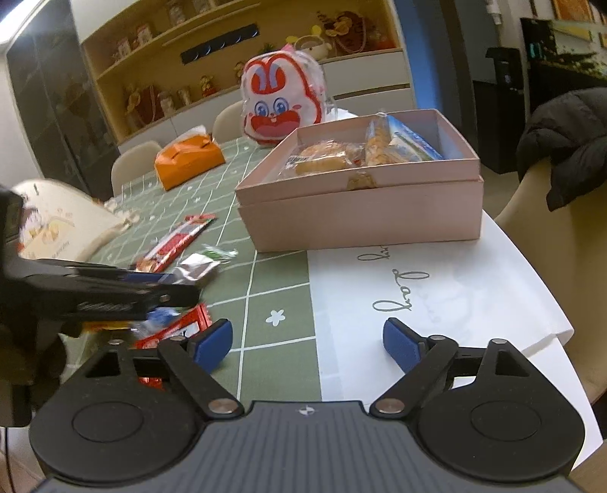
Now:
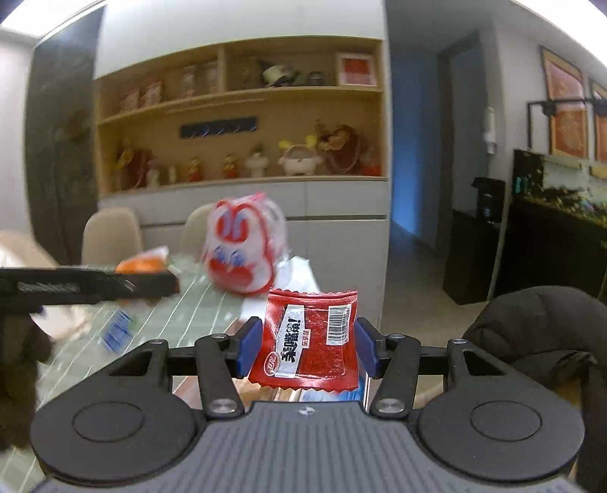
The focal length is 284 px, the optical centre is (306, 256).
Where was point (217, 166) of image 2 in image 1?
[229, 76]
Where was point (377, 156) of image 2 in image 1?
[386, 32]
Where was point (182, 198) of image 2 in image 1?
[202, 113]
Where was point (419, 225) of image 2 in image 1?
[440, 107]
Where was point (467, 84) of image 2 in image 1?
out of view
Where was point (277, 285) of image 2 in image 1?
[325, 121]
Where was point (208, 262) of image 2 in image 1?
[249, 124]
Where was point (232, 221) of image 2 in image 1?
[267, 73]
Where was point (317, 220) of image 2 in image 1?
[343, 98]
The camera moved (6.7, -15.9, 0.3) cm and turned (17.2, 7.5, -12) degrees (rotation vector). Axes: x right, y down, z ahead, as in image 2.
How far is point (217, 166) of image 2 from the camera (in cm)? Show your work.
In image 1: (229, 76)
Lens distortion: too large to triangulate
Estimated depth ≈ 155.7 cm
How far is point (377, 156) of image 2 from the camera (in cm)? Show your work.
In image 1: (386, 32)
Lens distortion: too large to triangulate
Estimated depth ≈ 140.0 cm
